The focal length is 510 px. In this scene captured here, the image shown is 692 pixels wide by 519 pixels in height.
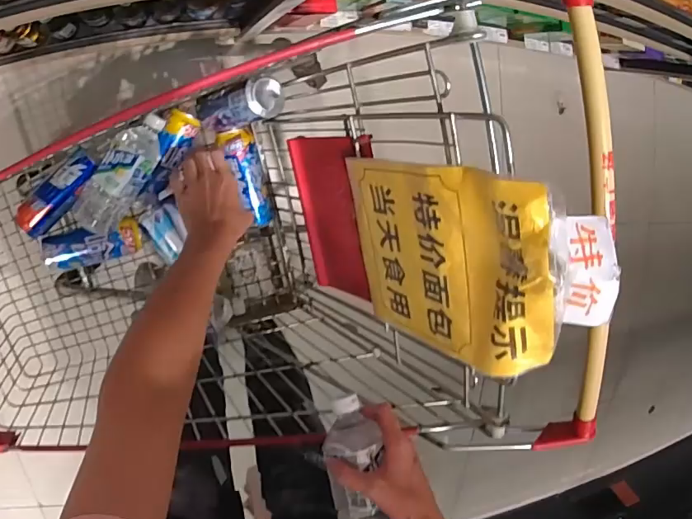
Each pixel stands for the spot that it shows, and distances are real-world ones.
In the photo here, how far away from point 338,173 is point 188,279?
0.250m

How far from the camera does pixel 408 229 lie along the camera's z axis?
0.553 meters

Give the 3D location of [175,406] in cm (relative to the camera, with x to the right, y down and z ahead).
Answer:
(-13.6, 11.9, 38.2)

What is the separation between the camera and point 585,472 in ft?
7.021

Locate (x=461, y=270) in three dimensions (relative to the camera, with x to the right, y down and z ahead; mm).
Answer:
(119, 8, 509)

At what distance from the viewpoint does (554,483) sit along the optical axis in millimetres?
2143

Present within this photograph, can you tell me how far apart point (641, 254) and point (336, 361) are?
1867 millimetres

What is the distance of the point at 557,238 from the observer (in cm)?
41.0

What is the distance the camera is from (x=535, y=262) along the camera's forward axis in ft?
1.403

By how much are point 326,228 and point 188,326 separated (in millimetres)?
309

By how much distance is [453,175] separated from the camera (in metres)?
0.479

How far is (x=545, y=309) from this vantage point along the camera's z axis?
447 millimetres

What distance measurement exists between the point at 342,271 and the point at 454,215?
0.263 metres

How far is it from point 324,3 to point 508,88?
30.22 inches

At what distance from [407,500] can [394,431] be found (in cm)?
7.8

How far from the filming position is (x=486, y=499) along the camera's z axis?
2047 mm

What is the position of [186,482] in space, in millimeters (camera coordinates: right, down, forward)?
(-210, 305, 622)

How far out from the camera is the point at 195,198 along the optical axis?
64.3 centimetres
